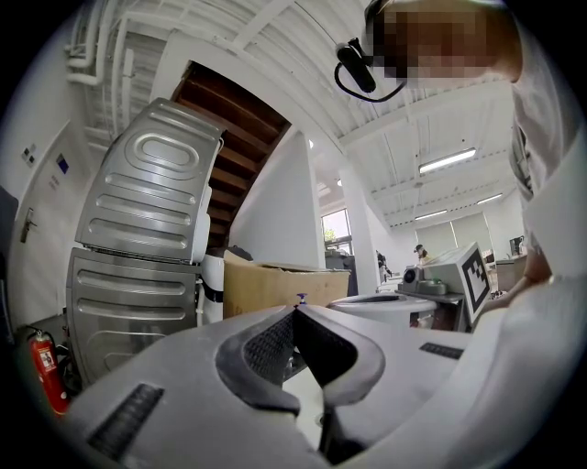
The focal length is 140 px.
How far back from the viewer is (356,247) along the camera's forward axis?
5.397 ft

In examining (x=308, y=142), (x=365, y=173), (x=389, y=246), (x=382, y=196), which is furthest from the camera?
(x=389, y=246)

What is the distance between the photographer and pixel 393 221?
4781 mm

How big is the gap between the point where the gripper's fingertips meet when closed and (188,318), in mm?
571

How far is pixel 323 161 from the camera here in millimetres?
2085

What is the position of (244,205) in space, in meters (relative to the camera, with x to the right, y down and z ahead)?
(-0.772, -0.447, 2.049)

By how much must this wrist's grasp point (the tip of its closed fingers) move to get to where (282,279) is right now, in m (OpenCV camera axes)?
(-0.050, 0.102, 0.346)

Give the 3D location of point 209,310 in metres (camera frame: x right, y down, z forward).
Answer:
(-0.703, 0.631, 0.960)

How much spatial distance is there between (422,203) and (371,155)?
11.044 ft

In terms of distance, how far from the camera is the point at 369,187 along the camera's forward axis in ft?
9.620

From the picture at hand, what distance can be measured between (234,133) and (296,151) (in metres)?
0.735

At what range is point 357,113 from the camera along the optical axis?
1347 mm

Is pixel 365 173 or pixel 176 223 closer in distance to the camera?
pixel 176 223

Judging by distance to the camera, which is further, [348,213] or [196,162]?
[348,213]

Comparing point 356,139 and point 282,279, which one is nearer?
point 282,279

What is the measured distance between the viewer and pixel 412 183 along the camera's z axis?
97.05 inches

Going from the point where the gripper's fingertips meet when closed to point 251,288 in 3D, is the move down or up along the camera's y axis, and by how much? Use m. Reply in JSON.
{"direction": "down", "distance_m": 0.162}

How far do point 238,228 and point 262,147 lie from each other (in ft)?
3.974

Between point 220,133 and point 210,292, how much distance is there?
1189 millimetres

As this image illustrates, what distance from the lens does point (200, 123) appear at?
1.860 feet

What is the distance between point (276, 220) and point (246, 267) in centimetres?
94.1

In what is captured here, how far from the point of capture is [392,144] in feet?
5.670

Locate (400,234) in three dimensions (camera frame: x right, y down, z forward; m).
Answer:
(4.786, 0.026, 5.363)

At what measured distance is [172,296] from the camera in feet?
1.264

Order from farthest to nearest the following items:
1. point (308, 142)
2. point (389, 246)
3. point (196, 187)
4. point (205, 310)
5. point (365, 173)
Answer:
point (389, 246) > point (365, 173) > point (308, 142) > point (205, 310) > point (196, 187)

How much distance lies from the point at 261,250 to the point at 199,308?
1097mm

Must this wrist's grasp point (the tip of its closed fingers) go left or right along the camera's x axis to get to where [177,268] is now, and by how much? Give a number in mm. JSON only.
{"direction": "left", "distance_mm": 448}
